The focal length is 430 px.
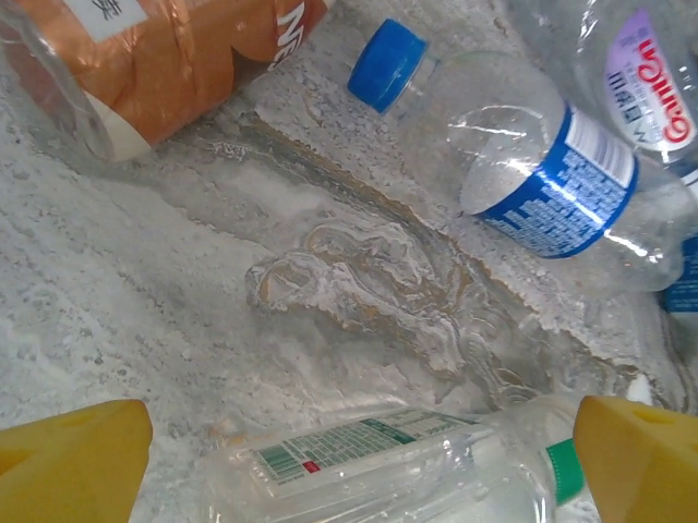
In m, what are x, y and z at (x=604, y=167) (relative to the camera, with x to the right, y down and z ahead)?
(0.093, -0.035, 0.158)

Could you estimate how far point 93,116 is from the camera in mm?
102

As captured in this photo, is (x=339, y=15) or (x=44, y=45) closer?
(x=44, y=45)

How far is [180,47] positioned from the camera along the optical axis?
0.351 ft

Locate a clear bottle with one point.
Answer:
(393,463)

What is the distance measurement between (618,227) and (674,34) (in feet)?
0.34

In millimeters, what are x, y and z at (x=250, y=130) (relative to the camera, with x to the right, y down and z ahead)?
(-41, -52, 168)

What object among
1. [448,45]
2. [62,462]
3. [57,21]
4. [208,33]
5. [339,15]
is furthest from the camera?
[448,45]

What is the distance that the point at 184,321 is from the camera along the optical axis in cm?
15.3

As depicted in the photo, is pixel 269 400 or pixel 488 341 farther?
pixel 488 341

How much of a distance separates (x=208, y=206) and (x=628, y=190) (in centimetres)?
15.9

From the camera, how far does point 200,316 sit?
15.5cm

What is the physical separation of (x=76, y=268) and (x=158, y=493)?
81mm

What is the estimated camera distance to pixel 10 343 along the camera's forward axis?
0.13 metres

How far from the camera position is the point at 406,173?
7.59 inches

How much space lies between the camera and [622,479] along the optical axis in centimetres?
7.8

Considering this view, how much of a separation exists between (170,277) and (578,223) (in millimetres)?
153

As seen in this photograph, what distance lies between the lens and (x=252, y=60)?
129mm
